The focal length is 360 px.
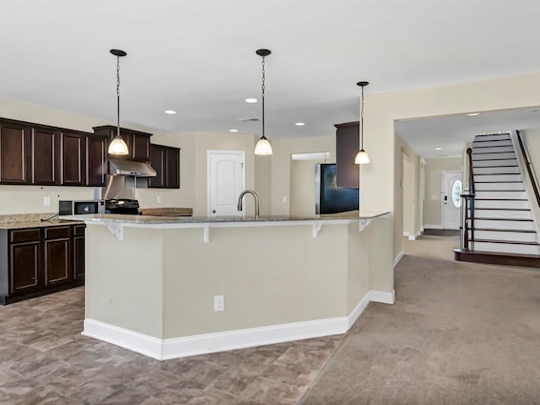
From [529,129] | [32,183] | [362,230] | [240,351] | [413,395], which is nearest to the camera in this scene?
[413,395]

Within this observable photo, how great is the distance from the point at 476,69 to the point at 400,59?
0.80 metres

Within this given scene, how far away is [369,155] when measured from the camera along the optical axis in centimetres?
418

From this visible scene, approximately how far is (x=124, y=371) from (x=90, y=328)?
32.8 inches

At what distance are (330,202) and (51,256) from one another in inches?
189

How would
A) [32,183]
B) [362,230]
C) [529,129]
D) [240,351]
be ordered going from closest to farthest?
[240,351] < [362,230] < [32,183] < [529,129]

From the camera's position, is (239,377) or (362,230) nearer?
(239,377)

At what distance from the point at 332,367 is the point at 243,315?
81cm

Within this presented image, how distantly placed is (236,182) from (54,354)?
179 inches

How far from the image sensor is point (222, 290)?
9.49 feet

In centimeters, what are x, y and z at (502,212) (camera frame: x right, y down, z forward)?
(460, 21, 689)

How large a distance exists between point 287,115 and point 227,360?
3.69m

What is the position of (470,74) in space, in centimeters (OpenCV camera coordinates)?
(196, -125, 342)

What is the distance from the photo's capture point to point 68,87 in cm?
402

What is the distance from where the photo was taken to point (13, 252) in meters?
4.15

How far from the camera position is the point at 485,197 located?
730cm

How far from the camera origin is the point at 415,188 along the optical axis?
9147 millimetres

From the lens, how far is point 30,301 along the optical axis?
13.9 ft

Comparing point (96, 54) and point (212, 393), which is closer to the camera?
point (212, 393)

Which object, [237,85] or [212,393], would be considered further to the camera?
[237,85]

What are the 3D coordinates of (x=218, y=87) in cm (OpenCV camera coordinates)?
(-57, -129, 402)

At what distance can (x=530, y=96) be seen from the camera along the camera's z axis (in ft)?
11.0

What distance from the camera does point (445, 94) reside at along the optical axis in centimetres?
373
